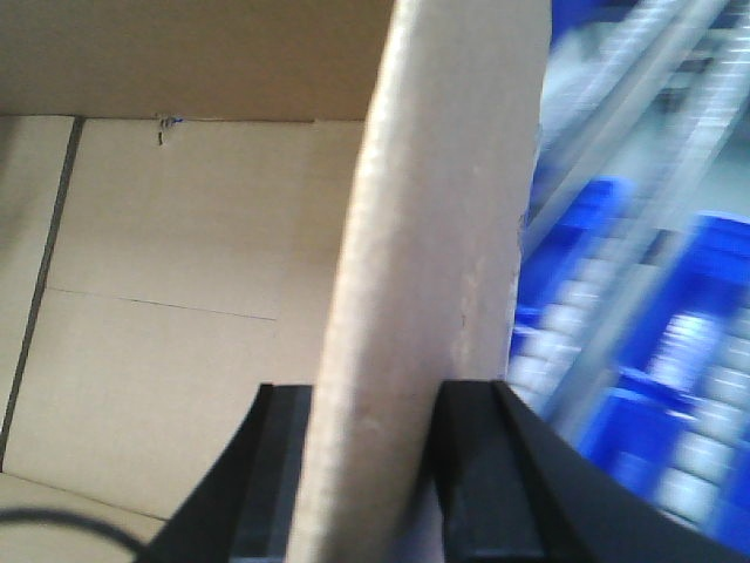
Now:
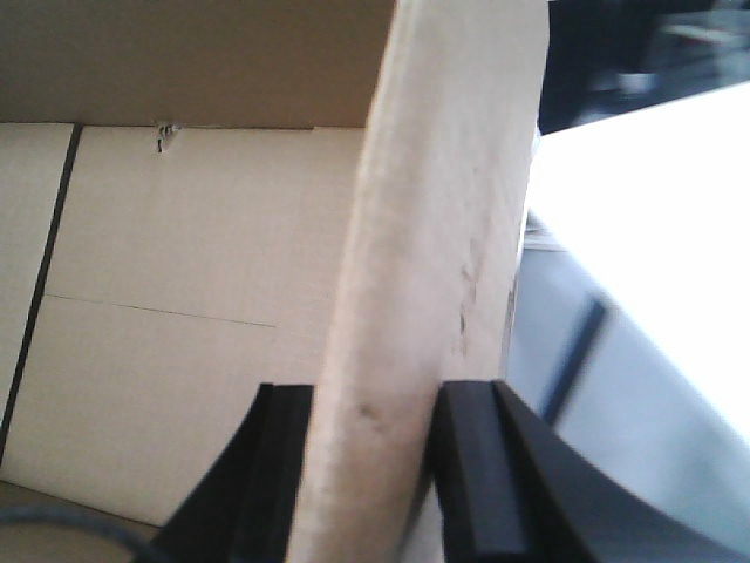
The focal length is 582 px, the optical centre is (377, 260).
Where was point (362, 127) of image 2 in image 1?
[363, 122]
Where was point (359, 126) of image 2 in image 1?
[360, 119]
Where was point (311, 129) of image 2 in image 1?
[312, 122]
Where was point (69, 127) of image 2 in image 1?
[70, 120]
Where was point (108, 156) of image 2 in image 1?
[108, 153]
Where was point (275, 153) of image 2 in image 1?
[276, 150]
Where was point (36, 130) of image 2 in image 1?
[37, 127]
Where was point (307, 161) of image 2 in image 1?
[307, 158]
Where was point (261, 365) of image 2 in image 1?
[263, 359]
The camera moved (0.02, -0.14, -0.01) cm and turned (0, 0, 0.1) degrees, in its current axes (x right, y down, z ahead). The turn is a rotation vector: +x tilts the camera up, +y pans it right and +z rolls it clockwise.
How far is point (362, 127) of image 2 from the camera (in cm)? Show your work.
Match in image 1: (363, 122)
Lens distortion: small
Corrected for the turn = (363, 122) rotated by (0, 0, -0.1) degrees = (363, 122)
Disparity in y = 122 - 127 = -5 px, too small to triangulate
Depth ≈ 37.1 cm
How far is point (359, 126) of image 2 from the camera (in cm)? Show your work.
Match in image 1: (360, 119)
Lens distortion: small
Corrected for the turn = (360, 119) rotated by (0, 0, -0.1) degrees = (360, 119)
Disparity in y = 119 - 126 = -7 px, too small to triangulate
Depth ≈ 36.9 cm
